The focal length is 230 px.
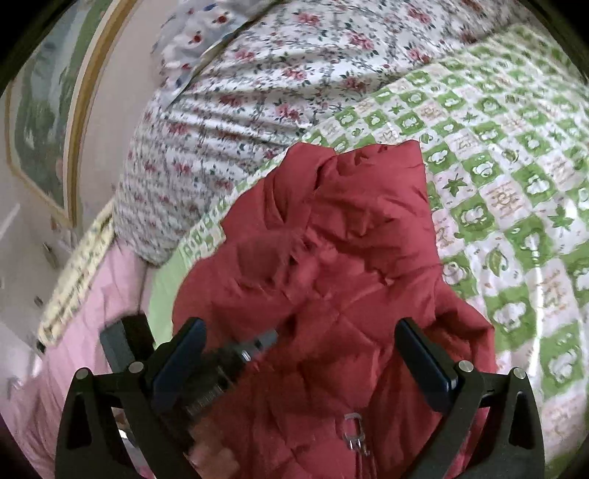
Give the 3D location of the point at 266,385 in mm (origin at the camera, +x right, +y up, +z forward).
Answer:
(-35, -144, 214)

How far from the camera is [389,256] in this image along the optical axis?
16.8cm

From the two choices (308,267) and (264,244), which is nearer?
(308,267)

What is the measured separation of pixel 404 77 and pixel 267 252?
0.391 meters

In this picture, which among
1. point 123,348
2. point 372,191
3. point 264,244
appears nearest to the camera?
point 123,348

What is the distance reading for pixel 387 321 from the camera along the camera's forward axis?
14.1cm

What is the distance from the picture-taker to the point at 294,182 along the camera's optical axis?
1.019 feet

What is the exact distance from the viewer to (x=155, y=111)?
373 mm

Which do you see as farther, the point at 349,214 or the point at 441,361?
the point at 349,214

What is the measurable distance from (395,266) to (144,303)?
3.142 feet

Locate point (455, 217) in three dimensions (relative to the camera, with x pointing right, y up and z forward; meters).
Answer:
(0.148, 0.032, 0.175)

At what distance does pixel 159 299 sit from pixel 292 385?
809 millimetres

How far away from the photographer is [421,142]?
0.242 meters

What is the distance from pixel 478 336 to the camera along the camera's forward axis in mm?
100

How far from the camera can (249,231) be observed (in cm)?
38.5

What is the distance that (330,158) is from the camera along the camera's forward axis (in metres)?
0.301

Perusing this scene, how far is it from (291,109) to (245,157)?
0.150 metres

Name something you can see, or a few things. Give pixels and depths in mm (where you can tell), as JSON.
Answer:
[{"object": "red quilted jacket", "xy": [331, 265], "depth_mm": 205}, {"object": "green-and-white checked bedspread", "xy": [515, 177]}, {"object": "floral quilt", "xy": [257, 96], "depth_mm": 364}, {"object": "pink blanket", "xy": [91, 324]}]
